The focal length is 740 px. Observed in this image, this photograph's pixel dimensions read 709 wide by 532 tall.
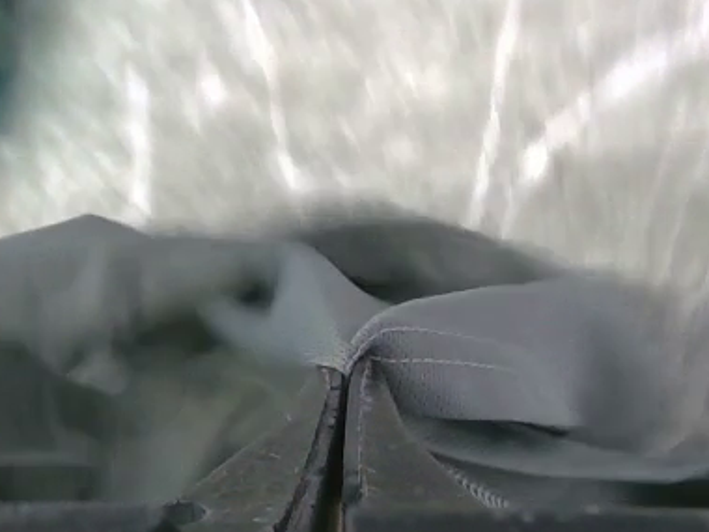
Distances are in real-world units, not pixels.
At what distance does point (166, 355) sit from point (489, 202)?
0.180 m

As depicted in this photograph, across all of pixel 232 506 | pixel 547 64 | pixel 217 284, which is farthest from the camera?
pixel 547 64

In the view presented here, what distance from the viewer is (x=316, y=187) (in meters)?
0.434

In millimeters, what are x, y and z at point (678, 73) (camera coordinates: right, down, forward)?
(155, -92, 349)

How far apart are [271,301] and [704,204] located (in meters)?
0.205

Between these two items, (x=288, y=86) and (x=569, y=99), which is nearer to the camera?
(x=569, y=99)

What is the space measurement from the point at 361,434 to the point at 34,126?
0.522 m

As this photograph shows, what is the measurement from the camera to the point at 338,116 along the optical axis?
432mm

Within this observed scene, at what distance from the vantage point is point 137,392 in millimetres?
342

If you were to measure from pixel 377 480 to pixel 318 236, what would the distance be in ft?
1.123

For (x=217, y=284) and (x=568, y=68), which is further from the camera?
(x=568, y=68)

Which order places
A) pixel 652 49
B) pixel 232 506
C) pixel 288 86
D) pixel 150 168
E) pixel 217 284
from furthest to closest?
1. pixel 150 168
2. pixel 288 86
3. pixel 652 49
4. pixel 217 284
5. pixel 232 506

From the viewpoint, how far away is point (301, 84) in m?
0.446

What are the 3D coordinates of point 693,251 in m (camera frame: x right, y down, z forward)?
(0.158, -0.007, 0.337)

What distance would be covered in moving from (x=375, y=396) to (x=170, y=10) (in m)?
0.445

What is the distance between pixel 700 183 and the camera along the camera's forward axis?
0.339 metres

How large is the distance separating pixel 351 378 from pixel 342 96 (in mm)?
323

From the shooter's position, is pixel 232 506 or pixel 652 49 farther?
pixel 652 49

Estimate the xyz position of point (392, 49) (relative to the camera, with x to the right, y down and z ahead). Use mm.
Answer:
(22, -123, 420)

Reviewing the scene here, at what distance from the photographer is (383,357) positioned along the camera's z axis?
164mm

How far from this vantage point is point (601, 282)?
1.163 ft

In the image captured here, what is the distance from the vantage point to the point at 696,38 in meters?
0.347

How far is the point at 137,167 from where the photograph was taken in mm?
499
